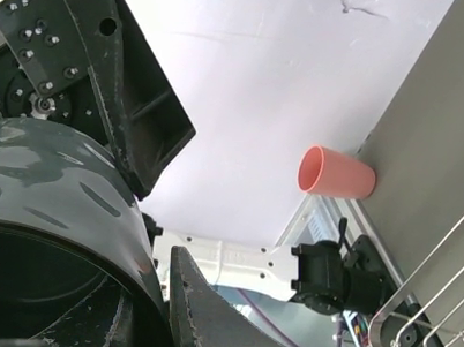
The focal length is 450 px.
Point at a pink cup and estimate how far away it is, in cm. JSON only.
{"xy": [329, 173], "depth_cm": 70.2}
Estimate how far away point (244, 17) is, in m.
0.729
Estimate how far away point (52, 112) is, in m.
0.236
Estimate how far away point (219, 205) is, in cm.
95.4
